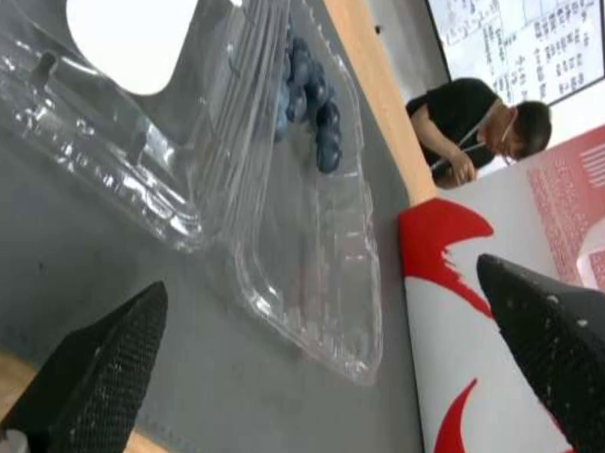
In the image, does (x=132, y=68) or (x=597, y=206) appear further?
(x=597, y=206)

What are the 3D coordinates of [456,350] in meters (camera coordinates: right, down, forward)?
(0.144, 0.087, 0.352)

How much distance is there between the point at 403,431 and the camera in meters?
0.306

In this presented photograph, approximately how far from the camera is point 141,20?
0.417 feet

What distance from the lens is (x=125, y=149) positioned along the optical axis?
0.135 meters

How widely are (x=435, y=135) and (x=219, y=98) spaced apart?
1.822 m

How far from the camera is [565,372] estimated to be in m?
0.082

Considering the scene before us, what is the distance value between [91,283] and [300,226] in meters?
0.142

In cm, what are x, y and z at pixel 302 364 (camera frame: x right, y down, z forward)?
(0.0, 5.6, 20.2)

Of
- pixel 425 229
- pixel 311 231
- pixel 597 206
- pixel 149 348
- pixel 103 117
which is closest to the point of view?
pixel 149 348

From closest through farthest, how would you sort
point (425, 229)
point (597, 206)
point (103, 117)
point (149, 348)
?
point (149, 348), point (103, 117), point (597, 206), point (425, 229)

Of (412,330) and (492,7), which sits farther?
(492,7)

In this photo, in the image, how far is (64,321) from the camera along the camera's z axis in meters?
0.102

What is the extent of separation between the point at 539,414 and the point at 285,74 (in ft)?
0.917

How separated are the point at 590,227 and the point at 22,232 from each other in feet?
1.331

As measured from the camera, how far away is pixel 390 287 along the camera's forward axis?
0.374 m

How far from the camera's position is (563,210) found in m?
0.351

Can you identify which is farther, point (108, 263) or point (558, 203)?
point (558, 203)

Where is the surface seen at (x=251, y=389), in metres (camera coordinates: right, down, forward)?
(-0.023, 0.054, 0.162)

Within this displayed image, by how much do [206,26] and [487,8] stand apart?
276.6cm

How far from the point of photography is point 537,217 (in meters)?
0.361

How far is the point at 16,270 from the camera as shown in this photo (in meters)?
0.095

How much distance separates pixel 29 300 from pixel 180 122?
0.285ft
